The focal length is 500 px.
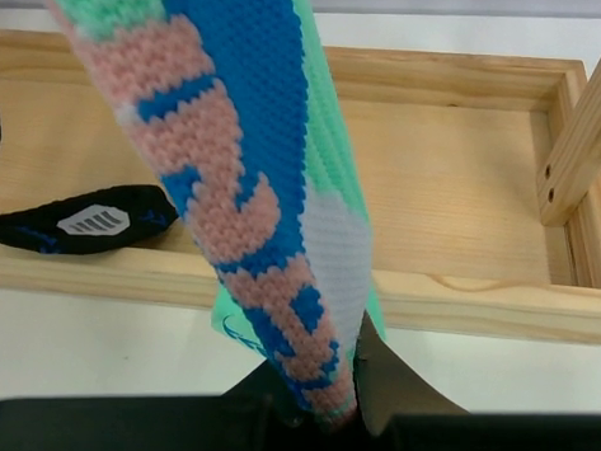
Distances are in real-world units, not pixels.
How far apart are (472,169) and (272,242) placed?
0.384 metres

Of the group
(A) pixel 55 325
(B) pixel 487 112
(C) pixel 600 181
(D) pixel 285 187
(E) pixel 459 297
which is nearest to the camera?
(D) pixel 285 187

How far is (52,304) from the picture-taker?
375 mm

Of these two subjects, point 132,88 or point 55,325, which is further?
point 55,325

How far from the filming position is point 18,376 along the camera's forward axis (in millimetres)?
345

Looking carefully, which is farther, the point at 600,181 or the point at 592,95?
the point at 600,181

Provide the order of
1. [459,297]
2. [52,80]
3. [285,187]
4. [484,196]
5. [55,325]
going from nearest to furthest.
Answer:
[285,187] < [459,297] < [55,325] < [484,196] < [52,80]

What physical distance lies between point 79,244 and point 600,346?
354mm

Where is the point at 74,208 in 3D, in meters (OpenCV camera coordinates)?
(-0.167, -0.012, 0.378)

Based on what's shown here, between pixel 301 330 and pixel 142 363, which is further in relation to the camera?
pixel 142 363

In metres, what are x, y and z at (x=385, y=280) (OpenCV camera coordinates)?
(0.053, 0.034, 0.307)

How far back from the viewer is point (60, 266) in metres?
0.339

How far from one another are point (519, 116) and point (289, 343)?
43.9 centimetres

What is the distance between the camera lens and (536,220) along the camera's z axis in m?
0.378

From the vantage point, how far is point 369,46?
1.714 ft

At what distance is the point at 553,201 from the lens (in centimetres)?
35.7

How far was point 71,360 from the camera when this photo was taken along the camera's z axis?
34.9 cm

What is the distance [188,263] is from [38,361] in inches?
5.22

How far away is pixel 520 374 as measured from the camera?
31.6cm

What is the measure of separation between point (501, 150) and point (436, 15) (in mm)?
208

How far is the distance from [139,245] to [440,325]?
234 millimetres

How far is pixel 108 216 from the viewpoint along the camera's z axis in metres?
0.372

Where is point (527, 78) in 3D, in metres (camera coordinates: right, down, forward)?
(0.194, -0.126, 0.415)
